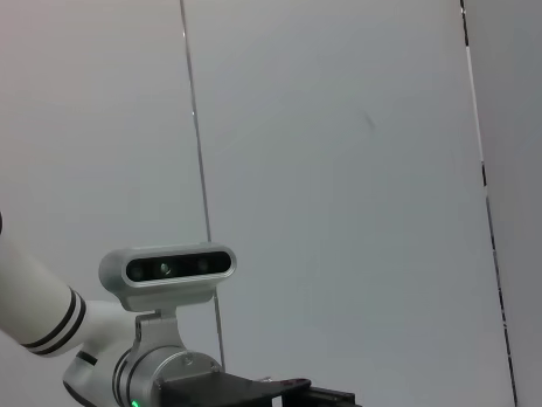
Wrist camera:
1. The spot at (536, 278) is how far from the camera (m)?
approx. 0.913 meters
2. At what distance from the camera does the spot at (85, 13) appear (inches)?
approx. 34.9 inches
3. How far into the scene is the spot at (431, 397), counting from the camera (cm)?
approx. 95.4 centimeters
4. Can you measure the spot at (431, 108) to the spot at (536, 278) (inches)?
approx. 10.5 inches
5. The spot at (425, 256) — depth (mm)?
approx. 961 millimeters
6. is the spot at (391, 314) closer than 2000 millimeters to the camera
yes
